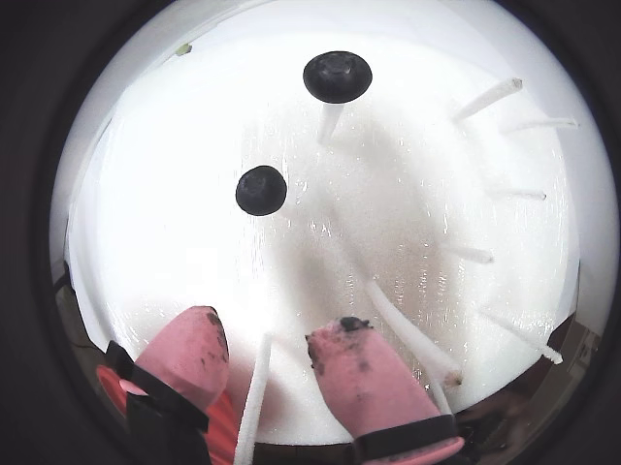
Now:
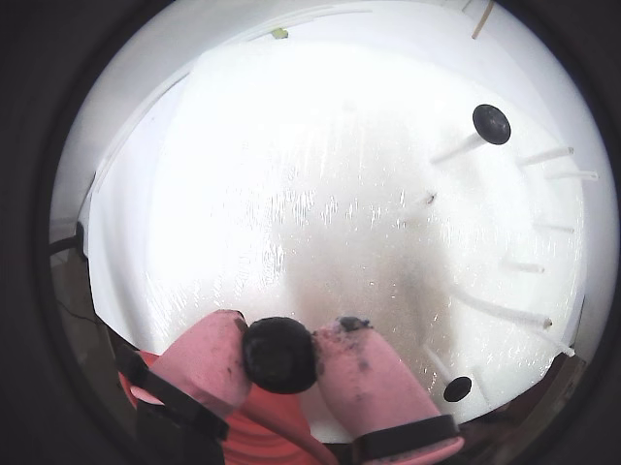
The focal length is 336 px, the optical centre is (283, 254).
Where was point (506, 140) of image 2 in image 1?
[363, 95]
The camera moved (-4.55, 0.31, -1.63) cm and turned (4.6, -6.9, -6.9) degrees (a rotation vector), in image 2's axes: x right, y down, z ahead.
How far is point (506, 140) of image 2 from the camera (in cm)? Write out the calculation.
Match in image 1: (363, 95)
Lens distortion: small
With the camera's turn undone = (363, 95) rotated by (-4.6, 6.9, 6.9) degrees = (421, 134)
Shift in x = 421 - 506 = -85 px
Pixels from centre = 421 - 283 = 138 px
Depth = (focal length * move right - pixels from centre * move ahead) / shift = (336 * (-4.55) - 138 * (-1.63)) / (-85) = (-1528.8 - (-224.94)) / (-85) = -1303.86 / (-85) = 15.3 cm
